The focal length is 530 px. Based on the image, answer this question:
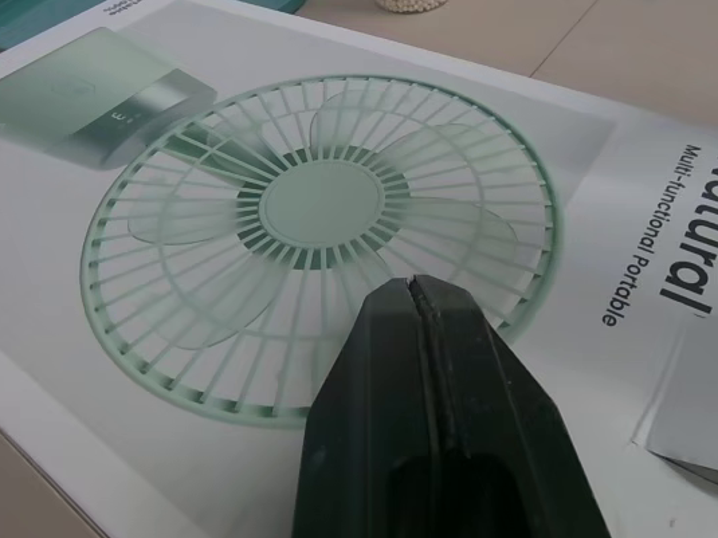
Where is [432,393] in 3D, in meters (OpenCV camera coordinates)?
(0.009, 0.016, 0.066)

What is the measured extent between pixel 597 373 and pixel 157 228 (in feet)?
0.332

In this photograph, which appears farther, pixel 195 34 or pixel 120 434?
pixel 195 34

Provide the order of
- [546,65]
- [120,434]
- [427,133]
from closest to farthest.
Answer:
[120,434] < [427,133] < [546,65]

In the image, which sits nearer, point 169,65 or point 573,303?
point 573,303

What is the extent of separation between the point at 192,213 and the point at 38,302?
0.038 m

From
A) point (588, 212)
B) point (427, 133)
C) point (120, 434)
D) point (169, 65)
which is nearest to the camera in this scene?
point (120, 434)

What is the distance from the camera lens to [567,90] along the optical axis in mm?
149

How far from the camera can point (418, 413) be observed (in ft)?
0.206

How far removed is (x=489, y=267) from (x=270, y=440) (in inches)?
2.20

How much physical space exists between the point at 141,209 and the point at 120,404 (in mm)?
53

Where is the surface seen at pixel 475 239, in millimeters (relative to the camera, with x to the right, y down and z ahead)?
(26, -7, 117)

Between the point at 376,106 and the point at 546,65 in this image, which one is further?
the point at 546,65

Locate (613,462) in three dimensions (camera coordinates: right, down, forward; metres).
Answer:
(0.042, 0.031, 0.084)

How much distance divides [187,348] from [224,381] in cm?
1.2

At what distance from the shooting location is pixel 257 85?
0.542 feet

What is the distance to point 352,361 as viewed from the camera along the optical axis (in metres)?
0.075

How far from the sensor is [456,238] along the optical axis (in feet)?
0.387

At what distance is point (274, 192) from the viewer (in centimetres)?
13.3

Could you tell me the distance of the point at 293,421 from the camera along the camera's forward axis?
0.094 m

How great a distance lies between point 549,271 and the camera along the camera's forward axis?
0.110 metres

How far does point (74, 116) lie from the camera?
16.3 cm

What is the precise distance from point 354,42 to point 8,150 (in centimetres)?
11.0
